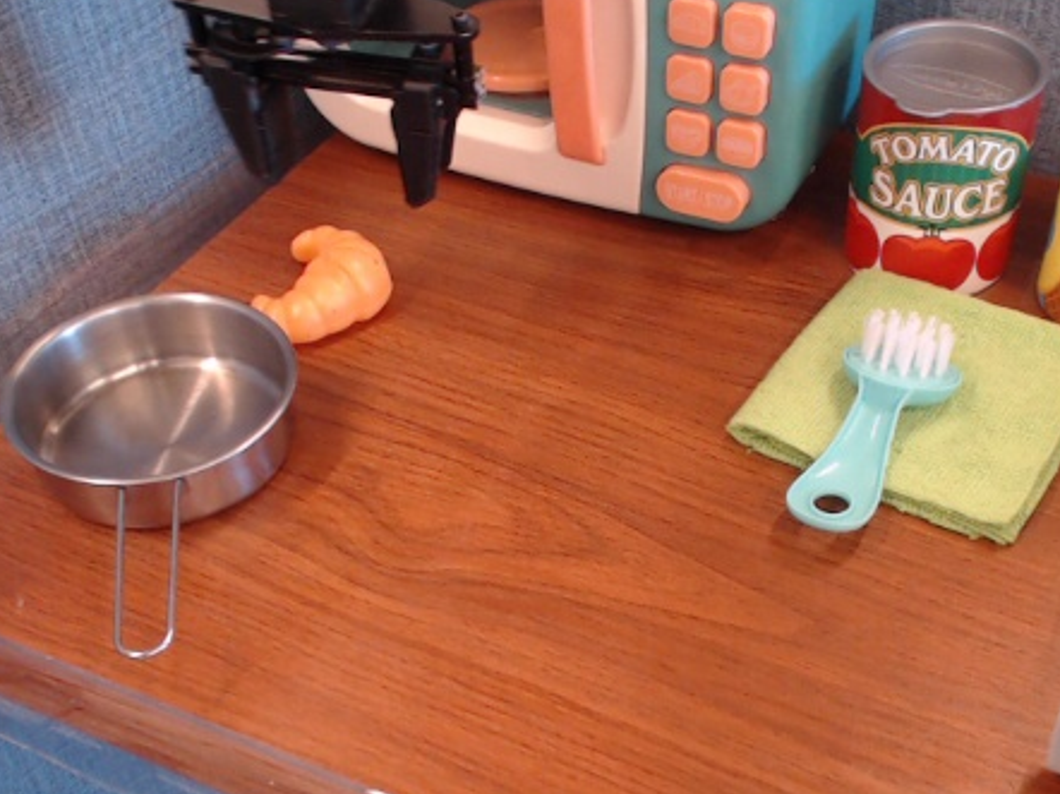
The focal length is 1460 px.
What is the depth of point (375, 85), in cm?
48.3
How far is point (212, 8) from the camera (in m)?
0.470
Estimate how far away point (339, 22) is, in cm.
46.0
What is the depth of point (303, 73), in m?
0.485
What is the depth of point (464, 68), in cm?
47.4
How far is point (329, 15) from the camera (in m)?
0.458
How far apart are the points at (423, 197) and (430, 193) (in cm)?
0.3
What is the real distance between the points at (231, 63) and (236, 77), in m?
0.005
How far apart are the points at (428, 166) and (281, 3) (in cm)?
6.9
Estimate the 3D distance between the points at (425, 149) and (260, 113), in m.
0.061
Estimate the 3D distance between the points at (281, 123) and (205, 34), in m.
0.043
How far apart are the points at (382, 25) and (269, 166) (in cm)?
7.6
